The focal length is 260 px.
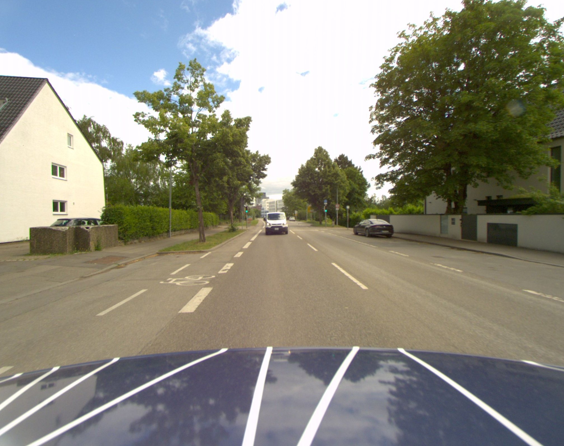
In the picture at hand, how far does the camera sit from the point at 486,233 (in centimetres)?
1451

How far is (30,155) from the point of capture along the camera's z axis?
52.3ft

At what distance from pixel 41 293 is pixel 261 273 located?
552 cm

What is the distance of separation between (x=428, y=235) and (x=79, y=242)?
70.9ft

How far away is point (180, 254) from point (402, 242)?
45.0 ft

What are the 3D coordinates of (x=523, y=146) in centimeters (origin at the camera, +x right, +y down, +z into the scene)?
(1233, -393, 1371)

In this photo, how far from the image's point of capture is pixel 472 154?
1472 cm

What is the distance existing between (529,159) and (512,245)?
5369mm

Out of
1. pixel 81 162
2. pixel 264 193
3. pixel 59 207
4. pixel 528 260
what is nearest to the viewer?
pixel 528 260

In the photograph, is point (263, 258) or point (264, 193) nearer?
point (263, 258)

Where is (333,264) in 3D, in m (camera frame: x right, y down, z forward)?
(1.71, 1.41, 8.84)

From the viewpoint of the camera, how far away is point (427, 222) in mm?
19789

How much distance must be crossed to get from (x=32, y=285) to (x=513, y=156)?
21.7 metres

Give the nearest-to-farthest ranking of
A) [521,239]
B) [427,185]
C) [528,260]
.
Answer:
[528,260]
[521,239]
[427,185]

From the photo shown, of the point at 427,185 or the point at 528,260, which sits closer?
the point at 528,260

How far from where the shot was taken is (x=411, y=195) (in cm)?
1873

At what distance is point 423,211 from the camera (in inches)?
1272

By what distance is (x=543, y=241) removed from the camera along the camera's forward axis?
11.5 m

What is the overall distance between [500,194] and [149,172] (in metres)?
36.6

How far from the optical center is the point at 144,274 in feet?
25.8

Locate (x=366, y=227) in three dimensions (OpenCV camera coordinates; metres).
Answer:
(6.55, 0.34, 20.47)

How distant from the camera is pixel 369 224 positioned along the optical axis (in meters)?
20.2
